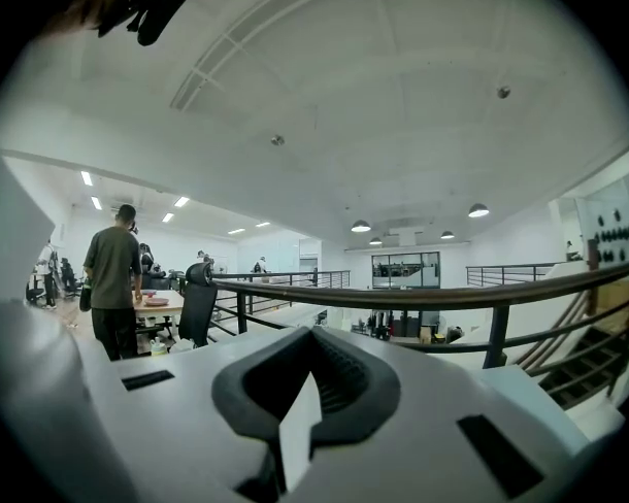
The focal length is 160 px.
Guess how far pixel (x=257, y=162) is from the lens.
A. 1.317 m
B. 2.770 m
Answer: B
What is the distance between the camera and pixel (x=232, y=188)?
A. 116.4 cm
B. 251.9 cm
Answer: B
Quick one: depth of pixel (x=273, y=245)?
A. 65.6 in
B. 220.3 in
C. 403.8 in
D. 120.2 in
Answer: B
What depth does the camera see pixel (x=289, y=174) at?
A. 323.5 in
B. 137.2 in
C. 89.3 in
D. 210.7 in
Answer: B
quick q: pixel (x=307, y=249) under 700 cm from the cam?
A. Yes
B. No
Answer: A
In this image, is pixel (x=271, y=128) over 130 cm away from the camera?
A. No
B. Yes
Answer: B
